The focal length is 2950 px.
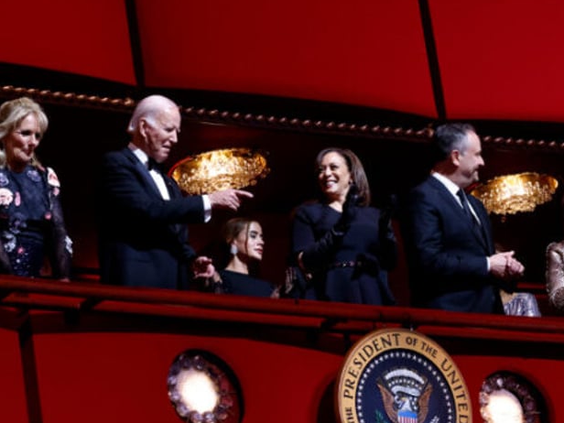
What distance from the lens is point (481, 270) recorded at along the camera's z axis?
1143 centimetres

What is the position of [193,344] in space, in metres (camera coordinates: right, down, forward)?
(-0.32, 0.48, 10.67)

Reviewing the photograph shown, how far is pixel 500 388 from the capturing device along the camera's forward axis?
11.8 m

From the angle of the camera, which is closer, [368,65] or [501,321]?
[501,321]

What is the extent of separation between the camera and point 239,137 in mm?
14955

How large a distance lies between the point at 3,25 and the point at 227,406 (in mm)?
3190

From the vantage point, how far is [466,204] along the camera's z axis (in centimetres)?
1205

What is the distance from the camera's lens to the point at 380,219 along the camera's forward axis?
453 inches

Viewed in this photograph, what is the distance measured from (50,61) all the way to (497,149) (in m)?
3.23

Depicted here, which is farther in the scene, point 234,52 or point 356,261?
point 234,52

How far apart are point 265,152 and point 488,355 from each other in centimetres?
375

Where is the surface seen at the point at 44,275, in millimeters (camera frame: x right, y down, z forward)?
(-1114, 298, 13809)

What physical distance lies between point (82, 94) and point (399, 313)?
3.19 m

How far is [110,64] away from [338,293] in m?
2.56

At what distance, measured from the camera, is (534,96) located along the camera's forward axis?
50.4 ft

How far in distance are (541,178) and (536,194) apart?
0.10 m

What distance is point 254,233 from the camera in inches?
525

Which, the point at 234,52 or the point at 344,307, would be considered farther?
the point at 234,52

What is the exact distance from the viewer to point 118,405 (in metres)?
10.1

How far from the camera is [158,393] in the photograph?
34.0ft

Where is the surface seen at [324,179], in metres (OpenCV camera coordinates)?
(0.17, -0.13, 11.99)
